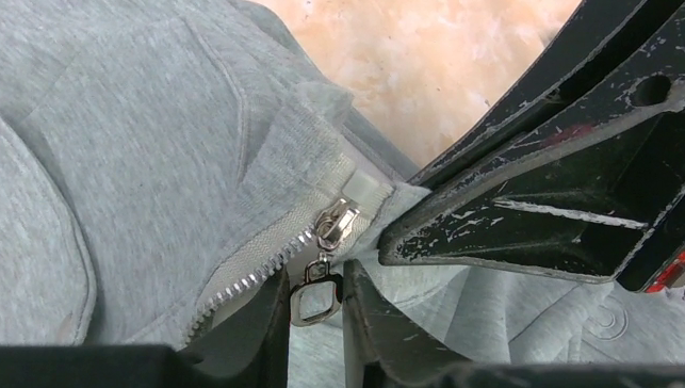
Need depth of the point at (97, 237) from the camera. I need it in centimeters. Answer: Approximately 23.3 centimeters.
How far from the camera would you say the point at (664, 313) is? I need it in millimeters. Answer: Approximately 324 millimeters.
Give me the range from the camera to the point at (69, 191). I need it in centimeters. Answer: Approximately 23.6 centimeters.
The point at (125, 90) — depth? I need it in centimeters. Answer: Approximately 24.8 centimeters.
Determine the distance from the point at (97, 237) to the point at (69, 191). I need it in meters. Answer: Approximately 0.029 meters.
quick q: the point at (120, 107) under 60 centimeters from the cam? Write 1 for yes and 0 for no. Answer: 1
